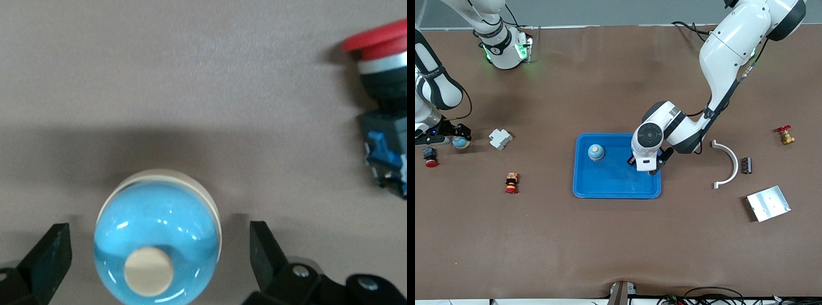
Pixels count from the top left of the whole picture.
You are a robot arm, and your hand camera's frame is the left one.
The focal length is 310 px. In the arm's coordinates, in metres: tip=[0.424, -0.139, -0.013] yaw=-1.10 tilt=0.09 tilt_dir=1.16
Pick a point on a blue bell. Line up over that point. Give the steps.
Blue bell: at (159, 238)
Where the gripper would land: (159, 228)
Error right in the image ≈ 0.005 m
Error up in the image ≈ 0.010 m, after correcting for the viewing angle (in raw pixels, the point is below the landing spot)
Image right, in the arm's axes = (cos(yaw), sin(yaw)) = (cos(-1.10), sin(-1.10)) = (0.454, -0.891)
Image up, in the arm's axes = (-sin(yaw), cos(yaw)) = (0.891, 0.454)
Move = error right × image right + error up × image up = 0.005 × (0.454, -0.891) + 0.010 × (0.891, 0.454) = (0.011, 0.000) m
New position = tip + move = (0.424, -0.139) + (0.011, 0.000) = (0.435, -0.139) m
Length of the move = √(0.011² + 0.000²) = 0.011 m
Already lined up (within 0.02 m)? 0.011 < 0.02, so yes
